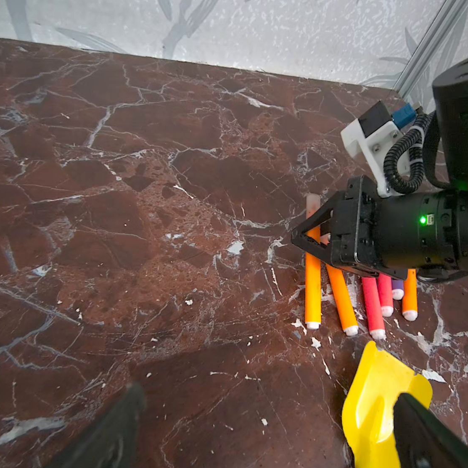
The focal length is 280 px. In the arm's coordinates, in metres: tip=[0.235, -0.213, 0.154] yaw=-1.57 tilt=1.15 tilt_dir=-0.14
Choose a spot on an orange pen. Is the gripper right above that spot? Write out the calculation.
Orange pen: pixel (313, 295)
Going straight down, the gripper lands at: (200, 453)
Error right in the image ≈ 0.096 m
Error up in the image ≈ 0.127 m
Image right, in the arm's axes = (cos(yaw), sin(yaw)) = (cos(-1.57), sin(-1.57)) = (0.001, -1.000)
Image up, in the arm's axes = (-sin(yaw), cos(yaw)) = (1.000, 0.001)
Move = error right × image right + error up × image up = 0.096 × (0.001, -1.000) + 0.127 × (1.000, 0.001) = (0.127, -0.096) m
New position = tip + move = (0.235, -0.213) + (0.127, -0.096) = (0.362, -0.309) m
Length of the move = √(0.127² + (-0.096)²) = 0.159 m
Lined up (within 0.02 m)? 0.159 ≥ 0.02, so no
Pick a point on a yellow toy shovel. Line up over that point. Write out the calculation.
Yellow toy shovel: pixel (383, 379)
Going straight down, the gripper lands at: (200, 453)
Error right in the image ≈ 0.154 m
Error up in the image ≈ 0.052 m
Image right, in the arm's axes = (cos(yaw), sin(yaw)) = (cos(-1.57), sin(-1.57)) = (0.001, -1.000)
Image up, in the arm's axes = (-sin(yaw), cos(yaw)) = (1.000, 0.001)
Move = error right × image right + error up × image up = 0.154 × (0.001, -1.000) + 0.052 × (1.000, 0.001) = (0.052, -0.154) m
New position = tip + move = (0.235, -0.213) + (0.052, -0.154) = (0.287, -0.367) m
Length of the move = √(0.052² + (-0.154)²) = 0.163 m
Lined up already (within 0.02 m)? 0.163 ≥ 0.02, so no
